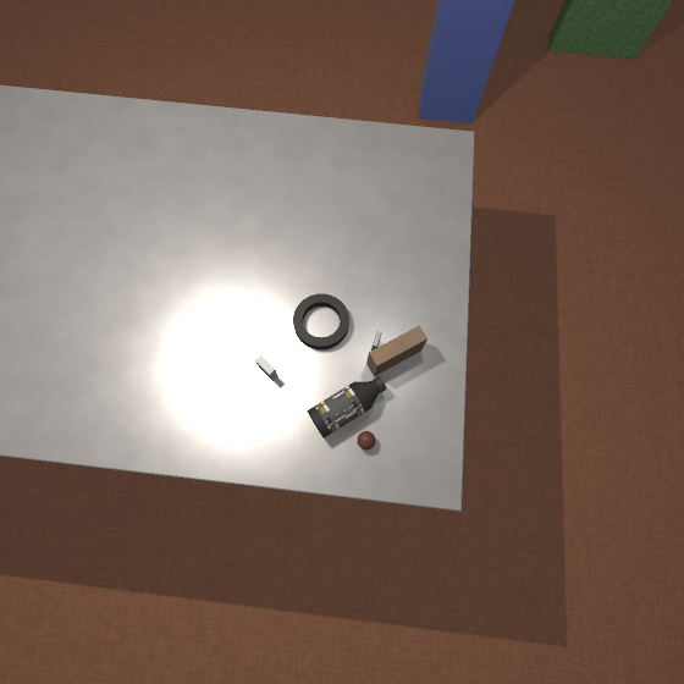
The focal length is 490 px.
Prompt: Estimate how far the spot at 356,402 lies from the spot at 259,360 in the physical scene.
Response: about 19.8cm

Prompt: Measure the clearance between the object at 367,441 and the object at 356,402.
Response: about 2.8cm

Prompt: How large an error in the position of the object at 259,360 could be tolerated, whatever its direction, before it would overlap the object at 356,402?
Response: about 9.5cm

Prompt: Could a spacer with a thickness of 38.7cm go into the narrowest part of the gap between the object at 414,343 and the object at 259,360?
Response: no

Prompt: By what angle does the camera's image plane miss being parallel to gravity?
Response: about 72°

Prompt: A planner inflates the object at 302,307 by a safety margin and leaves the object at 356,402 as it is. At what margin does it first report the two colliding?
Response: about 8.9cm

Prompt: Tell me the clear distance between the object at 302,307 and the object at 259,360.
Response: about 8.2cm

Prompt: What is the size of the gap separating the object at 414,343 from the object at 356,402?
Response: about 0.8cm

